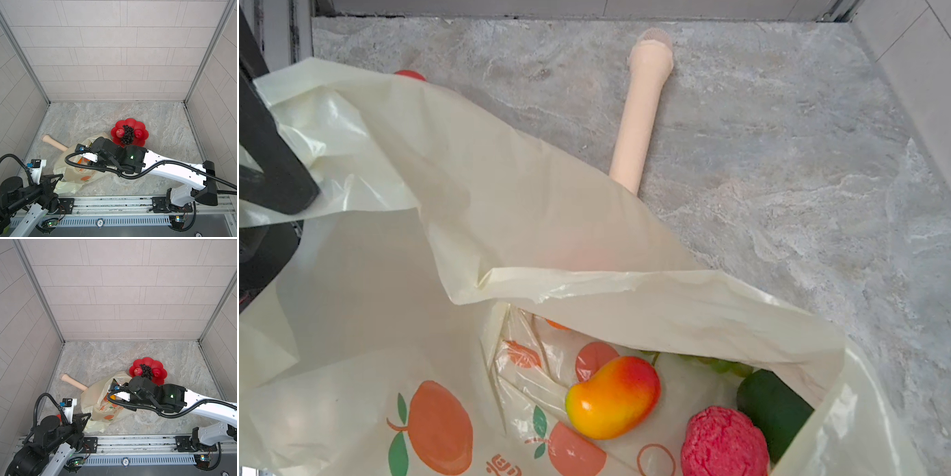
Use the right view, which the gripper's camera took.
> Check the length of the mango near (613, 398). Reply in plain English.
The maximum extent of the mango near (613, 398) is roughly 7.4 centimeters.
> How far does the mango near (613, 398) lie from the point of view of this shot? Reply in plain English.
Relative to the camera, the mango near (613, 398) sits at a depth of 34.4 centimeters.
